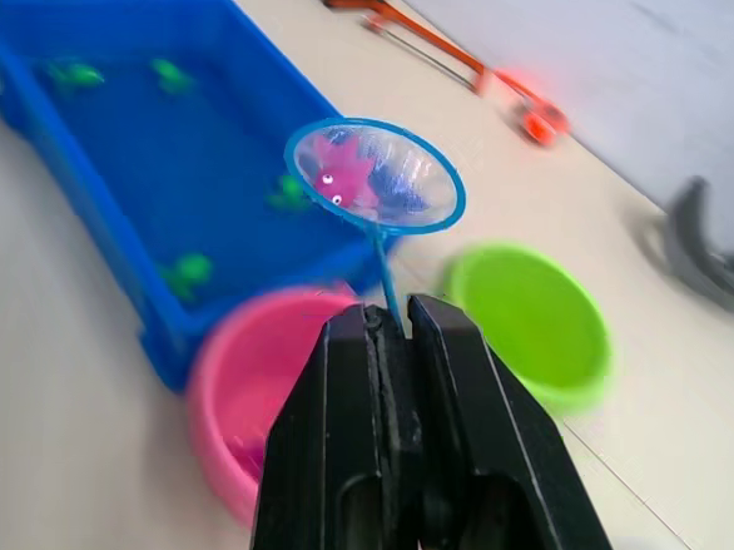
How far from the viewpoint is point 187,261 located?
12.49 inches

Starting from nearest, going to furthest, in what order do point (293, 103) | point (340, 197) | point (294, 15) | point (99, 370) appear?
point (340, 197) → point (99, 370) → point (293, 103) → point (294, 15)

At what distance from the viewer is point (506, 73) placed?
683 millimetres

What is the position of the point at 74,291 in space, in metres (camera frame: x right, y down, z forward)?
(-0.177, 0.010, 0.292)

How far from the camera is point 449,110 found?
0.57 m

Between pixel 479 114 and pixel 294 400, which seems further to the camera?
pixel 479 114

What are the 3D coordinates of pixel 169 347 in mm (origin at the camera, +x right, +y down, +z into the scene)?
(-102, 38, 251)

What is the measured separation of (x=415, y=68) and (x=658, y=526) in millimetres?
524

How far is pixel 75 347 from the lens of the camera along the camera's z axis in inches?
10.79

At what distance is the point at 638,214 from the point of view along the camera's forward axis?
58.1 centimetres

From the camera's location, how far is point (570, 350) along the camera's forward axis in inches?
13.11

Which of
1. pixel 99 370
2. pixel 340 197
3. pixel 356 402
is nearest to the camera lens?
pixel 356 402

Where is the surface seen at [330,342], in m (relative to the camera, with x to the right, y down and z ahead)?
(-0.005, 0.010, 0.072)

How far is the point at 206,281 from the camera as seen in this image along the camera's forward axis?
317mm

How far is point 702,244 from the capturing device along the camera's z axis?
0.51 meters

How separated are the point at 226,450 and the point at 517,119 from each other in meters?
0.55

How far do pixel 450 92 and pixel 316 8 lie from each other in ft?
0.65

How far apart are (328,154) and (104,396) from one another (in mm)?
184

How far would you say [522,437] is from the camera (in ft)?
0.20

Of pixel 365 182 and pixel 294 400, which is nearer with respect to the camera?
pixel 294 400

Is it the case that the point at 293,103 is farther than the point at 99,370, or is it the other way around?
the point at 293,103

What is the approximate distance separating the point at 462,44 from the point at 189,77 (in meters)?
0.45

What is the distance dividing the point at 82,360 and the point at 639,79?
0.65 meters
